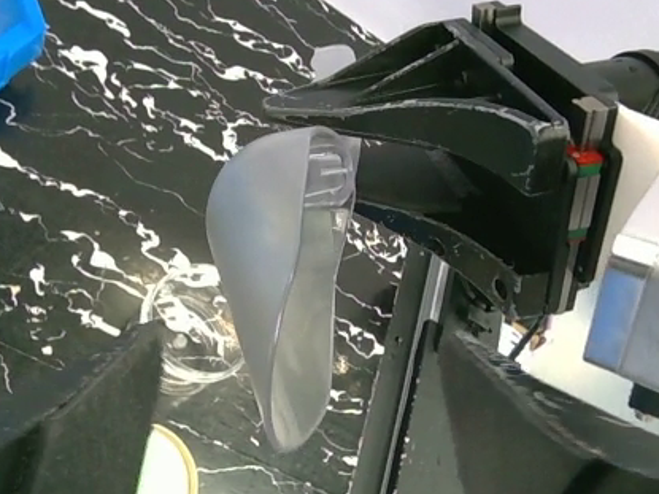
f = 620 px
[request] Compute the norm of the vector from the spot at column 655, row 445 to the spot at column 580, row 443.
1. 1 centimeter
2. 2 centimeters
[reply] 1
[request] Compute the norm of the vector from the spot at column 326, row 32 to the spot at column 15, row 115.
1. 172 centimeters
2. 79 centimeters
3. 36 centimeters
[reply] 3
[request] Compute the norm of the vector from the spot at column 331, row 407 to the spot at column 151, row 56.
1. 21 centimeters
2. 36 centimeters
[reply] 2
